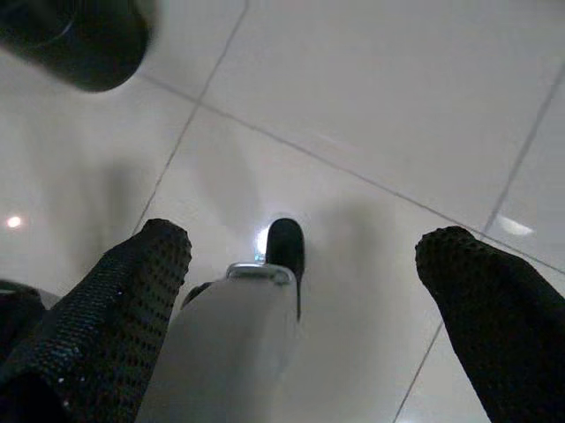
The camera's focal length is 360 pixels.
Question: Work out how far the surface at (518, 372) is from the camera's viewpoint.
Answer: ~6.5 centimetres

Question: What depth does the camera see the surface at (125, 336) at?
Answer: ~6.4 centimetres

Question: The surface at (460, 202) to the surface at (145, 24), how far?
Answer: ~63.6 centimetres

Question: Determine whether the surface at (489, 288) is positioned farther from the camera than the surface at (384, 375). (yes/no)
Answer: no

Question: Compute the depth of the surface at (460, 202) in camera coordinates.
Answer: ~58.7 centimetres

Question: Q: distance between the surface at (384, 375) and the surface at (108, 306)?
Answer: ~61.3 centimetres

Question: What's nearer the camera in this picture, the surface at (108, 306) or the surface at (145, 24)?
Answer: the surface at (108, 306)

